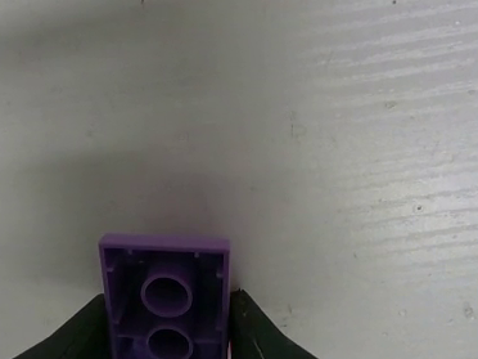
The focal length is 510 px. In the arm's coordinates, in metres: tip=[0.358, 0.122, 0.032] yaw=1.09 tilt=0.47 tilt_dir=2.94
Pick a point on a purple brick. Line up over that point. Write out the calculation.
Purple brick: pixel (165, 282)
Going straight down, the gripper lands at: (173, 303)
Offset right in the image ≈ -0.001 m
Offset up in the image ≈ 0.012 m
Image right, in the arm's axes = (cos(yaw), sin(yaw)) = (cos(1.09), sin(1.09)) = (0.462, 0.887)
Image up, in the arm's axes = (-sin(yaw), cos(yaw)) = (-0.887, 0.462)
Move = offset right × image right + offset up × image up = -0.001 × (0.462, 0.887) + 0.012 × (-0.887, 0.462) = (-0.011, 0.005) m
Target = tip + move = (0.358, 0.122) + (-0.011, 0.005) = (0.347, 0.127) m
Distance to move = √((-0.011)² + 0.005²) = 0.012 m
Lined up before moving (within 0.02 m)? 0.012 < 0.02, so yes
